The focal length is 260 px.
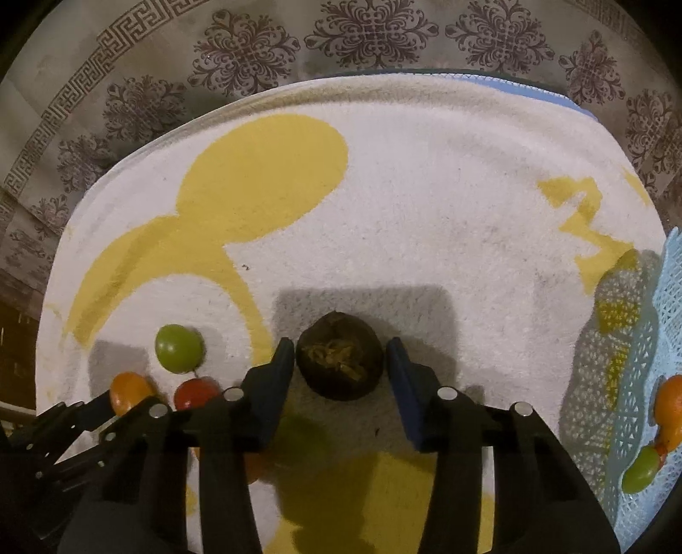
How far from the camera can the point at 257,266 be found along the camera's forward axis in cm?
15.1

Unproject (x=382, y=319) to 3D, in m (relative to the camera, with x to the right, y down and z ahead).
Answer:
(0.022, 0.020, 0.128)

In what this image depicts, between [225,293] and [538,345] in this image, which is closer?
[538,345]

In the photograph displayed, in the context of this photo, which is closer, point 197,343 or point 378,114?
point 197,343

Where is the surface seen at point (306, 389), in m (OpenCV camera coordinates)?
(-0.016, 0.056, 0.126)

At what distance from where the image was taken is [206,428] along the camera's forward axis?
60 mm

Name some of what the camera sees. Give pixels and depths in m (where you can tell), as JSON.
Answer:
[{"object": "basket", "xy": [639, 468]}, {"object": "dark brown round fruit", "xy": [340, 362], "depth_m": 0.104}]

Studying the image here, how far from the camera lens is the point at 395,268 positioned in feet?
0.442

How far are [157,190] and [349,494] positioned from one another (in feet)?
0.943

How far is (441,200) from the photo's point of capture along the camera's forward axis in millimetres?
141

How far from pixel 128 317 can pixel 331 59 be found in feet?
1.079

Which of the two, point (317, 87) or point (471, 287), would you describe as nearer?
point (471, 287)

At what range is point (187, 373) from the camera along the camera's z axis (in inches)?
5.49

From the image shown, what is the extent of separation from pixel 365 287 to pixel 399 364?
0.048 m

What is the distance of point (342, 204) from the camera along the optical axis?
154mm

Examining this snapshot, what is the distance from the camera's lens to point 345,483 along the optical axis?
0.346ft

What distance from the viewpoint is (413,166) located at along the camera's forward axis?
15.4cm

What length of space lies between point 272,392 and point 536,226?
0.159 m
